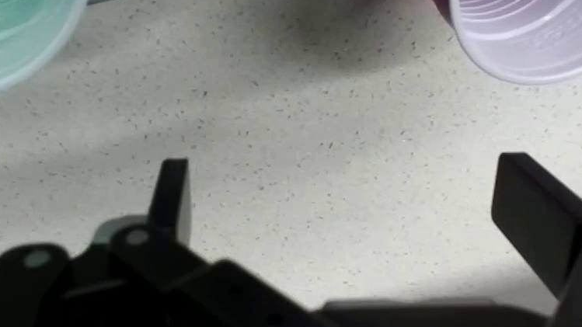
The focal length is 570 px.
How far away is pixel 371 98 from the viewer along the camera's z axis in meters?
0.355

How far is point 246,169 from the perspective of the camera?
14.25 inches

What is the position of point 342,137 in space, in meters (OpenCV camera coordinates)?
(0.032, -0.017, 0.367)

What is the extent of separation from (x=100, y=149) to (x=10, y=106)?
0.056 metres

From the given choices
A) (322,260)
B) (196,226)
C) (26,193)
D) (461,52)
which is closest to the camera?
(26,193)

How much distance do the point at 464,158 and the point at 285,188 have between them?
0.126m

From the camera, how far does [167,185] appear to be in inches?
5.46

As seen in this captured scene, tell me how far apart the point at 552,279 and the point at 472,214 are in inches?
11.85

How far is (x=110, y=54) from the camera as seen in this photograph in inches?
11.65

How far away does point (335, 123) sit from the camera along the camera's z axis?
36.0 centimetres

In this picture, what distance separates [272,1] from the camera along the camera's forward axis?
303 millimetres

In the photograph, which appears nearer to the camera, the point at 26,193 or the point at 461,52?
the point at 26,193

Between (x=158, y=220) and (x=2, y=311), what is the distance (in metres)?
0.038

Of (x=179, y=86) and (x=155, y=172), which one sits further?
(x=155, y=172)

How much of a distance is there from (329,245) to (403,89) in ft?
0.422

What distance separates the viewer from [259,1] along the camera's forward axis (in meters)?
0.301

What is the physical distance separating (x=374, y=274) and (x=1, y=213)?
26.9 cm

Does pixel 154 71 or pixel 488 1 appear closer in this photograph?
pixel 488 1

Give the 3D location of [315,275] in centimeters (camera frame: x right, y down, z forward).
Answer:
(1.7, 8.2, 43.2)

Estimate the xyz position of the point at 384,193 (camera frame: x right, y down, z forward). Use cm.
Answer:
(6.3, 2.0, 40.3)

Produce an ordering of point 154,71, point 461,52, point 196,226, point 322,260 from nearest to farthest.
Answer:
point 154,71, point 461,52, point 196,226, point 322,260

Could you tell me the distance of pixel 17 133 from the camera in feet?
1.009

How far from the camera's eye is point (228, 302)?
8.9 cm
